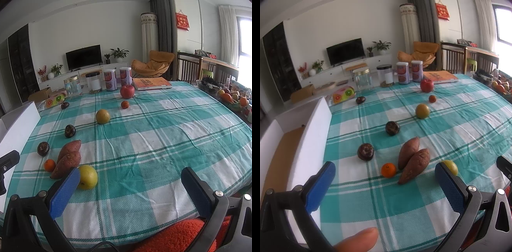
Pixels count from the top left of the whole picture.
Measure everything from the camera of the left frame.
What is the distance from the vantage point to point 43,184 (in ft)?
0.72

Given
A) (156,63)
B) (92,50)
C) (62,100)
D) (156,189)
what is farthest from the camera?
(92,50)

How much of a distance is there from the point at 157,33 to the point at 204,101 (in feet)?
8.64

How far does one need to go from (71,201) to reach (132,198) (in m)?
0.12

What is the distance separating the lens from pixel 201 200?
6.0cm

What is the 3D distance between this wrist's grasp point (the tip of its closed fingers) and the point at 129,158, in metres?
0.15

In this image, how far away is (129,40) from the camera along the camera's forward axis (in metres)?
2.42

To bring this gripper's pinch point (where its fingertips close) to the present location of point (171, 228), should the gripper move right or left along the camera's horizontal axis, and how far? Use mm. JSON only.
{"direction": "right", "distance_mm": 67}

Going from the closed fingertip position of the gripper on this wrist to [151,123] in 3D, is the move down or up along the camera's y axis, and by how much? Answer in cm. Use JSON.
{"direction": "up", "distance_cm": 5.3}

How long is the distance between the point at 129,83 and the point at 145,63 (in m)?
2.40

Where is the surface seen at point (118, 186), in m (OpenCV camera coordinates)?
(-0.017, 0.120, 0.216)

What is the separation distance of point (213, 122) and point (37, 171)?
60.2 cm

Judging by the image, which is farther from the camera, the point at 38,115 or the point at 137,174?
the point at 38,115

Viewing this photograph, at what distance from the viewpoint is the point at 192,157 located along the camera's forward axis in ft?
0.83

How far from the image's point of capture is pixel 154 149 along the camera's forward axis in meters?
0.29

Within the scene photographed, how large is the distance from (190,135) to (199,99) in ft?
0.98

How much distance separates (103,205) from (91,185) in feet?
0.15

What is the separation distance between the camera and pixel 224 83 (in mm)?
2183

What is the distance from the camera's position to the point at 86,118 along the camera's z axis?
17.21 inches

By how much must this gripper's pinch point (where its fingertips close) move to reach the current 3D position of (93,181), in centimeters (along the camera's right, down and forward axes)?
(-6.8, 5.7, 7.2)

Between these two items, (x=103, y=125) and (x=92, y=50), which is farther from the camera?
(x=92, y=50)

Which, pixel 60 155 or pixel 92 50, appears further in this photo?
pixel 92 50

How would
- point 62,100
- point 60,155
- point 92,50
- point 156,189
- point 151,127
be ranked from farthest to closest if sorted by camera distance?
point 92,50 → point 62,100 → point 151,127 → point 60,155 → point 156,189

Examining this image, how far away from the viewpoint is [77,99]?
0.61 m

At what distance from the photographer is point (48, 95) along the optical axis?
2376 millimetres

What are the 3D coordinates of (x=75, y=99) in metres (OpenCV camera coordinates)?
(-0.284, -0.154, 0.621)

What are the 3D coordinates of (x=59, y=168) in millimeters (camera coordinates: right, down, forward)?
(-151, 92, 226)
